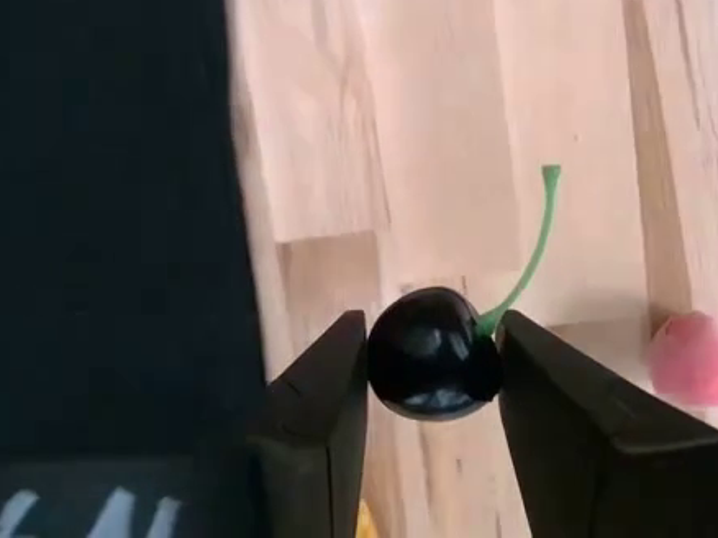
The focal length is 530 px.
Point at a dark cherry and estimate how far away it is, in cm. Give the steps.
Position in the image: (433, 363)
Edge pixels: (400, 300), (458, 416)
Span in the image = √((458 − 400)² + (416 − 300)²) = 130 px
Actual span ≈ 2.4 cm
Depth = focal length × actual span ÷ span in the image = 530 × 2.4 ÷ 130 = 9.8 cm
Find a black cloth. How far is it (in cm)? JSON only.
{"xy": [51, 253], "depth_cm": 18.8}
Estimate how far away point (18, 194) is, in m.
0.186
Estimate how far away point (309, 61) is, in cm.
19.0
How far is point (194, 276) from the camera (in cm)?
19.1
